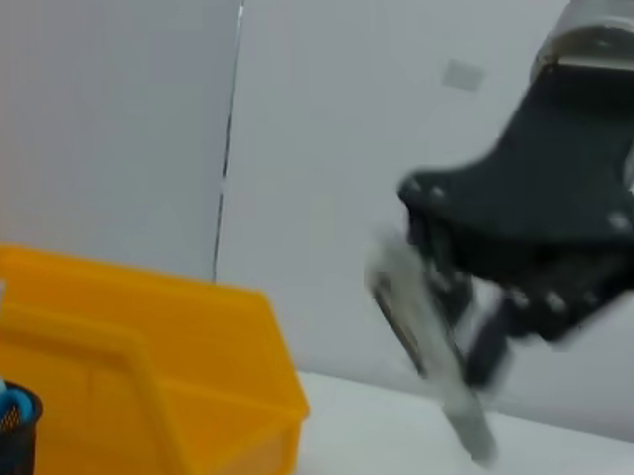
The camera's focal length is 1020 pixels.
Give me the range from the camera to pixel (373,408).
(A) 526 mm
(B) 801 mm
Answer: B
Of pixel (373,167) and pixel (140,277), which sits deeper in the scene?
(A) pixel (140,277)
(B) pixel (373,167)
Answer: B
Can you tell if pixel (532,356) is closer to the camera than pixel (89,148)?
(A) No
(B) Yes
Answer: A
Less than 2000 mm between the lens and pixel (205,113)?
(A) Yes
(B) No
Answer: A
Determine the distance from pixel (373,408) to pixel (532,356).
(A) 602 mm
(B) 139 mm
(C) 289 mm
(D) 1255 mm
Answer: B
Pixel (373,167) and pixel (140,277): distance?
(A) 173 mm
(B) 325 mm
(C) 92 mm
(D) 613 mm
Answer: B
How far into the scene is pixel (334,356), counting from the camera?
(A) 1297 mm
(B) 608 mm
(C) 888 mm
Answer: C
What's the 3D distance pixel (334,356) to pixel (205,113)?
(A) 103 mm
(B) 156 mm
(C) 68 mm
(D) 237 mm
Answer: D
